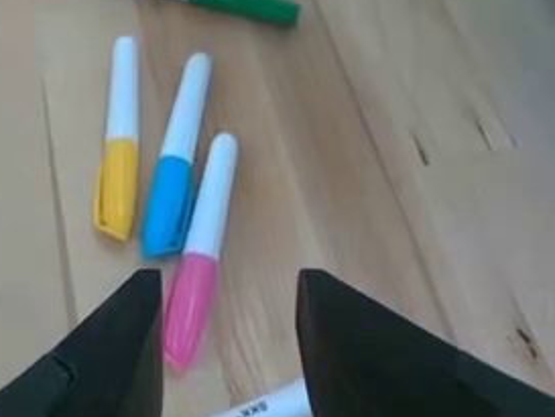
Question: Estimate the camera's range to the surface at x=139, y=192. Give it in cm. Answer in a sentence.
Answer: From where the picture was taken, the surface at x=139, y=192 is about 23.9 cm away.

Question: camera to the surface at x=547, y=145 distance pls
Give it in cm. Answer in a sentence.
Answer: Seen from the camera, the surface at x=547, y=145 lies at a depth of 27.3 cm.

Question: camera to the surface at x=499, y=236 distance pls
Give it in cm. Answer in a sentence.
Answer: The camera's distance to the surface at x=499, y=236 comes out to 25.3 cm.

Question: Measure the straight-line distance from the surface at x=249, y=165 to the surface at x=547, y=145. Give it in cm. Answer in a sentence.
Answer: The distance of the surface at x=249, y=165 from the surface at x=547, y=145 is about 11.6 cm.

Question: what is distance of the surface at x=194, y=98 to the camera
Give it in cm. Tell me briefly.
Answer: The depth of the surface at x=194, y=98 is 24.8 cm.

